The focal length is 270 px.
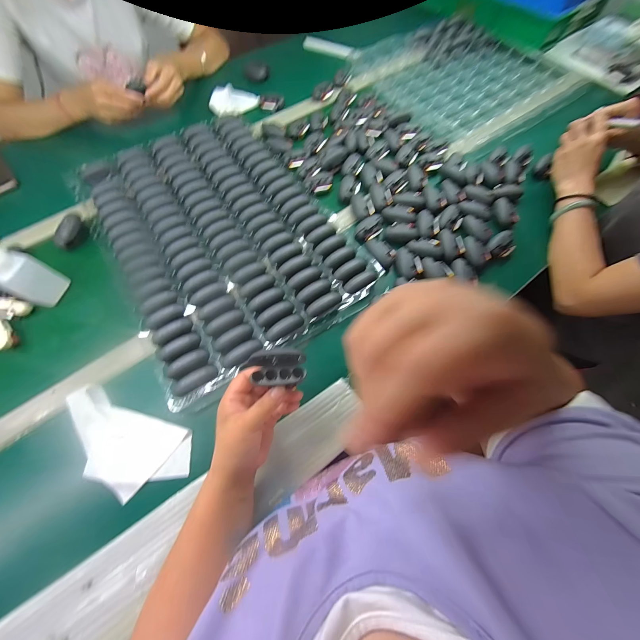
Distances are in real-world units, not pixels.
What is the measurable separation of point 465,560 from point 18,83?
112.8 centimetres

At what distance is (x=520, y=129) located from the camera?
63.3cm

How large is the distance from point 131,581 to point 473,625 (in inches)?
15.34

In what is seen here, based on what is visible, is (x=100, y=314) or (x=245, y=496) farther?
(x=100, y=314)

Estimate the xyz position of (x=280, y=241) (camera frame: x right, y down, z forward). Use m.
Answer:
(-0.073, -0.145, 0.495)

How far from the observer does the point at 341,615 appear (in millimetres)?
180

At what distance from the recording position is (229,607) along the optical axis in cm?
21.5

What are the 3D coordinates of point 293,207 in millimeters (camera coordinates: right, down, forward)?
(-52, -224, 532)

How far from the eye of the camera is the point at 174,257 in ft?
1.586

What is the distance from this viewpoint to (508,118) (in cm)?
63.9

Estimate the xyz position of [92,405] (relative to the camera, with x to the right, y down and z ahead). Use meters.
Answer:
(-0.334, 0.125, 0.394)

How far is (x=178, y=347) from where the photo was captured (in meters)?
0.414

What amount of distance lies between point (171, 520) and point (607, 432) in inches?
18.65

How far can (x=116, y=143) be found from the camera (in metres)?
0.684

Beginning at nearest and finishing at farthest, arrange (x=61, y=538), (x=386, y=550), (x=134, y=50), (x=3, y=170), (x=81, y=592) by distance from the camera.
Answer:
(x=386, y=550) < (x=81, y=592) < (x=61, y=538) < (x=3, y=170) < (x=134, y=50)

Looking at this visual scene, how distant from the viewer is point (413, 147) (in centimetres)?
59.5

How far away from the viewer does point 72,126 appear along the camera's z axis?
24.74 inches

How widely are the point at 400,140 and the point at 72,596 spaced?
92.8cm

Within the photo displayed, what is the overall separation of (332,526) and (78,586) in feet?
1.099

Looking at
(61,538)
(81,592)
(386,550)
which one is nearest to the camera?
(386,550)

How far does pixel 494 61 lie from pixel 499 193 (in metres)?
0.478

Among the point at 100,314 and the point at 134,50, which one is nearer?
the point at 100,314

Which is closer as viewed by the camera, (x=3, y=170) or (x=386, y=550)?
(x=386, y=550)
